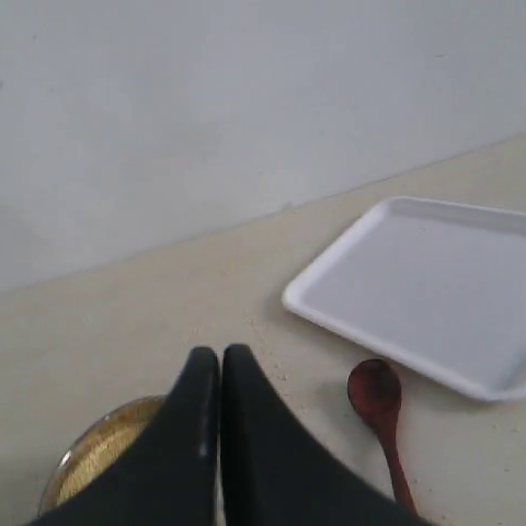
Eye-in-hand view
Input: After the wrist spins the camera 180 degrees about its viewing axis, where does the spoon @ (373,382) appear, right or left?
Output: left
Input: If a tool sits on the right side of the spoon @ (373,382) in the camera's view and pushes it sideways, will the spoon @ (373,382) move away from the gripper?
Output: no
